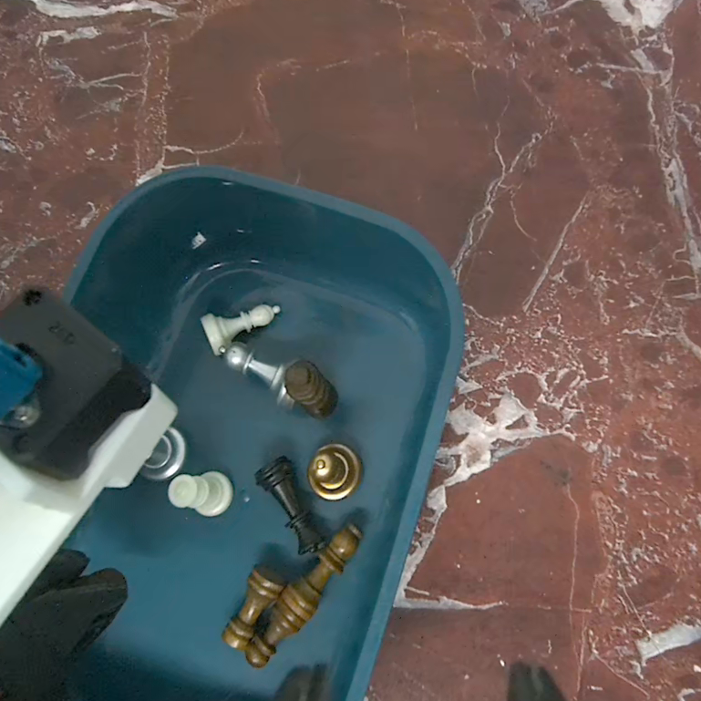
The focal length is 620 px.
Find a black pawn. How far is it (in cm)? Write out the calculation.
Location: (273, 479)
Opposite edges: (269, 465), (319, 549)
Size in pixels = sqrt((319 - 269)^2 + (549 - 465)^2) = 98 px
Physical size: about 4.2 cm
Distance = focal length * physical size / size in pixels = 620 * 4.2 / 98 = 26.6 cm
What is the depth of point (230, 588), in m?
0.285
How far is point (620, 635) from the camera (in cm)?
27.7
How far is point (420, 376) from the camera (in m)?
0.302
